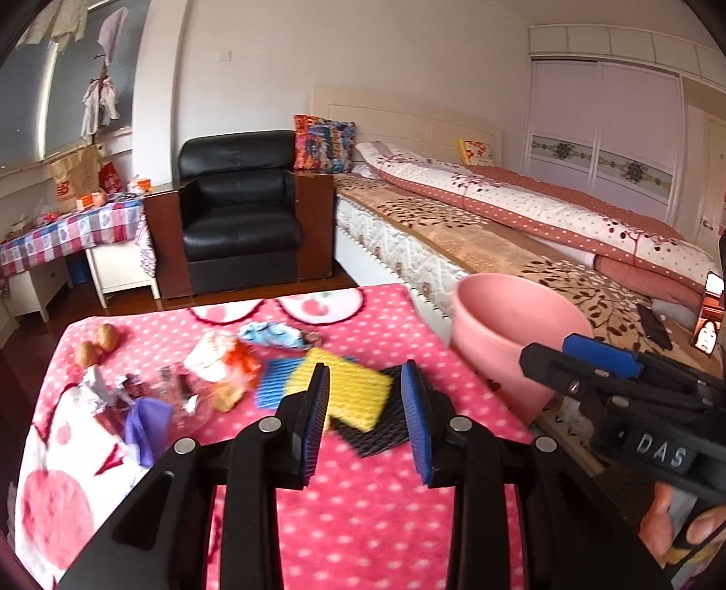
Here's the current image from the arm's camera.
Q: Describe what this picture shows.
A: A black gripper reaches over a table with a pink and white cloth holding wrappers, walnuts and folded cloths, in a bedroom with a black armchair, a bed and a pink bin.
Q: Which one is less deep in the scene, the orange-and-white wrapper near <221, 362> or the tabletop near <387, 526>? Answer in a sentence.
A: In the depth comparison of the orange-and-white wrapper near <221, 362> and the tabletop near <387, 526>, the closer one is the tabletop.
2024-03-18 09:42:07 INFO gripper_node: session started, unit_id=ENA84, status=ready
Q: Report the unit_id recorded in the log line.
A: ENA84
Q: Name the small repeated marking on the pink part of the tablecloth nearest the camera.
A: White polka dots
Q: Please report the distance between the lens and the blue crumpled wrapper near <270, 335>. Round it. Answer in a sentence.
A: From the lens, the blue crumpled wrapper near <270, 335> is about 30 cm away.
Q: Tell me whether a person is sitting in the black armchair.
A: No, the black armchair is empty.
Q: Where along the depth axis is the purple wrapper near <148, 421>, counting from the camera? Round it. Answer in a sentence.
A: The purple wrapper near <148, 421> appears at a camera distance of 16 cm.
